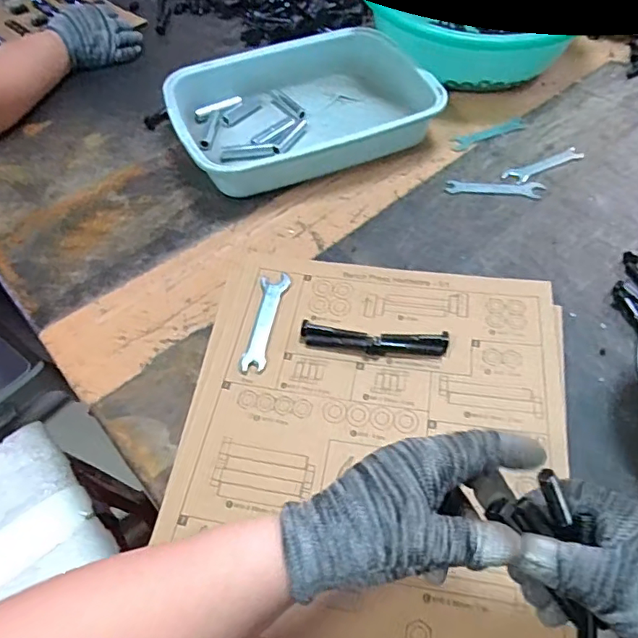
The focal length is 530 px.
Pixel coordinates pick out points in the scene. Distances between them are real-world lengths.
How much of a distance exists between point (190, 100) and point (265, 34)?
0.256 meters

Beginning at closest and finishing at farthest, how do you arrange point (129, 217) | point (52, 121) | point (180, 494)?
1. point (180, 494)
2. point (129, 217)
3. point (52, 121)

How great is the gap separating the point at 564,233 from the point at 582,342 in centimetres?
15.0

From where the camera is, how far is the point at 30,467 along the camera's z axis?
2.181 feet

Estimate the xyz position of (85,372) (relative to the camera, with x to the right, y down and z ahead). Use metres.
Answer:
(-0.217, 0.050, 0.492)

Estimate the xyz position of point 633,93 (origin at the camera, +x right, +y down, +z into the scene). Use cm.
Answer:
(44.7, -32.1, 75.3)

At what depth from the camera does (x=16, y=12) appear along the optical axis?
989 millimetres

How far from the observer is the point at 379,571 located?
0.826 feet

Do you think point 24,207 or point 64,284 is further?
point 24,207

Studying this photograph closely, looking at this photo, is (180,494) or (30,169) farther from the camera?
(30,169)

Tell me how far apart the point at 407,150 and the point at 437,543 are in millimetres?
535

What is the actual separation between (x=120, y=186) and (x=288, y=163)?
0.716 ft

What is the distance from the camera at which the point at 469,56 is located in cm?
72.4

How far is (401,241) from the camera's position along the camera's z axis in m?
0.583

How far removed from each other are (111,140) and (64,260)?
0.724 ft

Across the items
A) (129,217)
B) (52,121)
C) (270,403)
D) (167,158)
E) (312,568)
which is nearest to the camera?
(312,568)

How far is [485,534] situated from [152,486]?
27.9 cm

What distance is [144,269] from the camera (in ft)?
1.894

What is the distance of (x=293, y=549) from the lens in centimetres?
25.4

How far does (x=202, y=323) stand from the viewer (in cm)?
52.7

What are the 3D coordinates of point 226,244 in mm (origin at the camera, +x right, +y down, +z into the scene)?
(-104, -83, 590)

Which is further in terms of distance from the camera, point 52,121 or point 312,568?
point 52,121

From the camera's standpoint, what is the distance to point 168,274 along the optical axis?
56.8 cm
